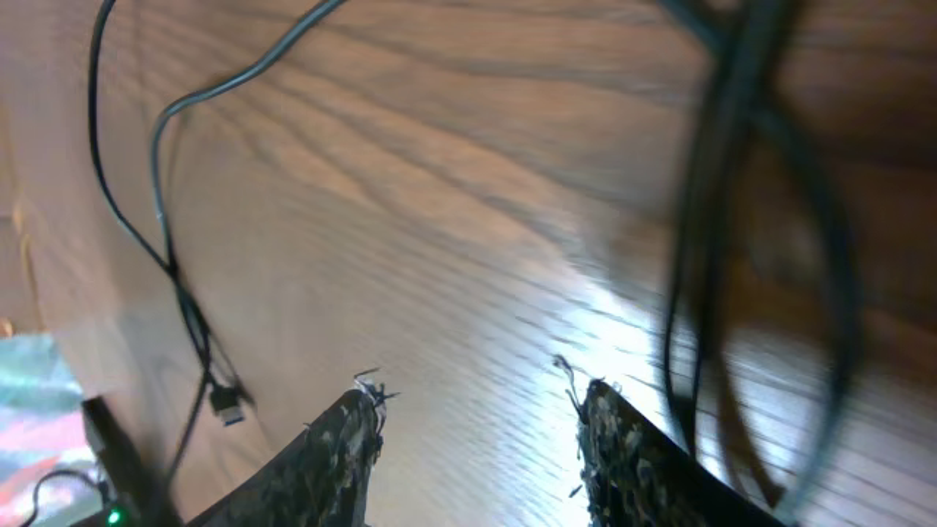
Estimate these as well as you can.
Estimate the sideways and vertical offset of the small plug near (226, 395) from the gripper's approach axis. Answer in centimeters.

left by 14.7 cm / down by 12.4 cm

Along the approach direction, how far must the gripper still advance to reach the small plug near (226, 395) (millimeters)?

156 mm

